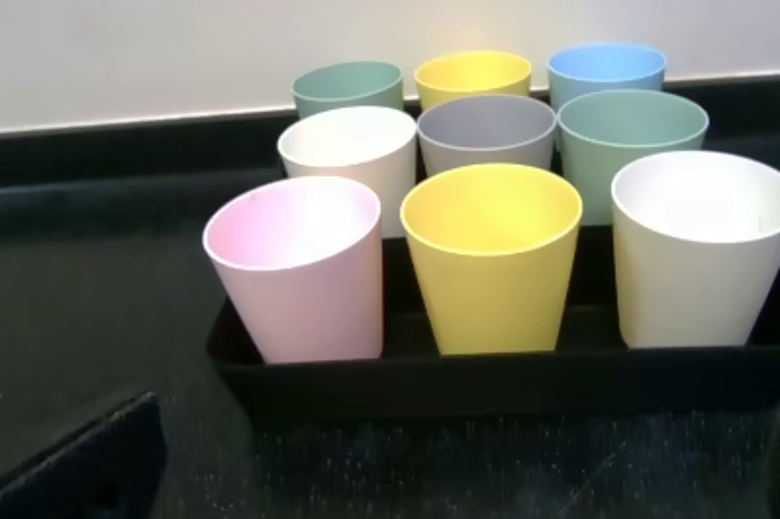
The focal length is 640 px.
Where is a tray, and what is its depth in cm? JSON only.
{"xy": [502, 386], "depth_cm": 27.4}
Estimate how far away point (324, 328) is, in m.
0.265
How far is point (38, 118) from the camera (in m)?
0.496
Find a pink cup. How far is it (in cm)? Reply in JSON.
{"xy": [298, 271], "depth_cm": 24.3}
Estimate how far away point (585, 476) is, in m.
0.257
